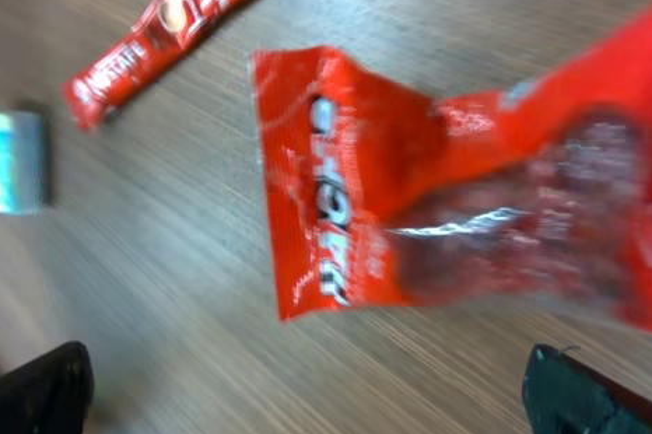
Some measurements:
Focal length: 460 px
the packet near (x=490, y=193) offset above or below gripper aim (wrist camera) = 5 millimetres up
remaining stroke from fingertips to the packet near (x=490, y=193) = 78 millimetres
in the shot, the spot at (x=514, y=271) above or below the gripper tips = above
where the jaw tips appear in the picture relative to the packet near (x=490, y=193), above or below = below
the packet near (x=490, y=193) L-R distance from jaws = 66 millimetres to the right
